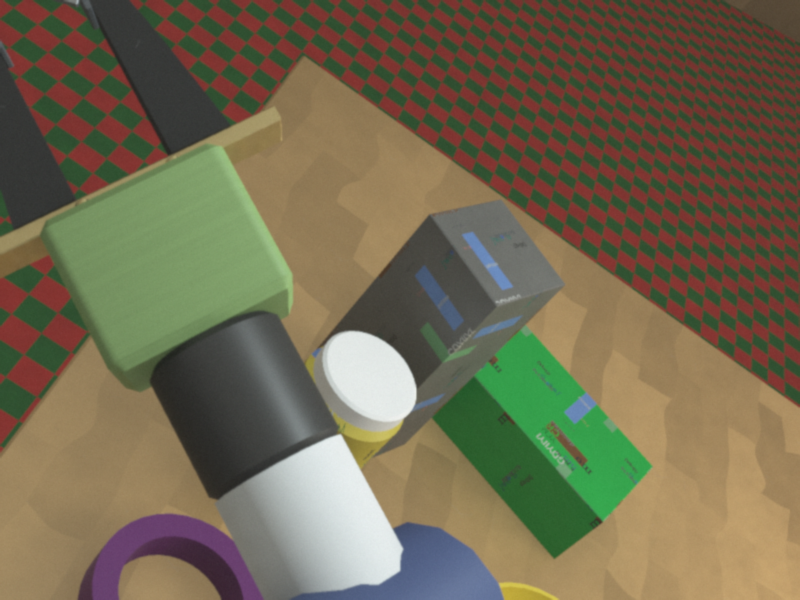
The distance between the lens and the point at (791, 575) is 101.8 cm.
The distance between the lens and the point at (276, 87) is 221.7 cm.
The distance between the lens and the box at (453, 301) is 70.8 cm.
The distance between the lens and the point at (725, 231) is 285.6 cm.
